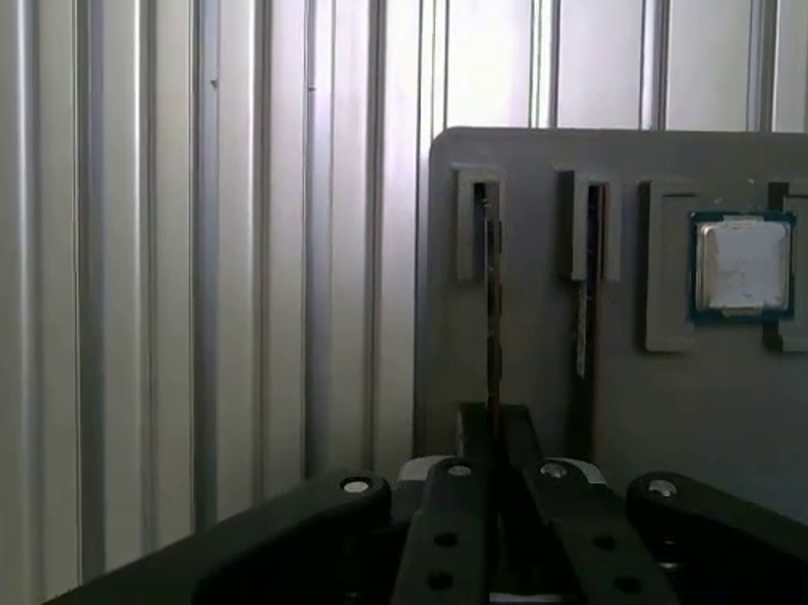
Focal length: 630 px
Operator: Which image half, right or left, should the arm drop a lid in so it shares a side with the square processor chip located at column 743, row 277?
Robot: right
Operator: Dragging the square processor chip located at column 743, row 277 to the right in the image: toward the centre or away from the centre?
Robot: away from the centre
